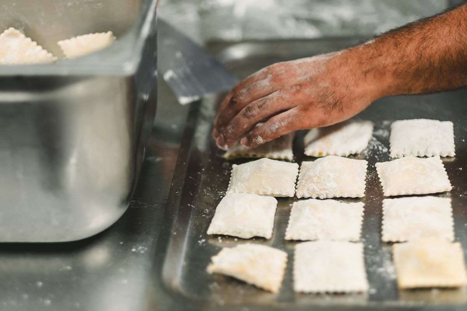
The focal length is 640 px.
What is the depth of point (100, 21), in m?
0.571
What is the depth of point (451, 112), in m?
0.643
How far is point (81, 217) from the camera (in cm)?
48.8
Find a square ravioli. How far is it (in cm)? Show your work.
Pixel: (325, 220)
Endpoints: (289, 222), (362, 219)
Size in the image = sqrt((362 - 289)**2 + (222 - 219)**2) = 73 px
Real size ~ 6.0 cm
Depth = focal length * real size / size in the image = 640 * 6.0 / 73 = 52.6 cm
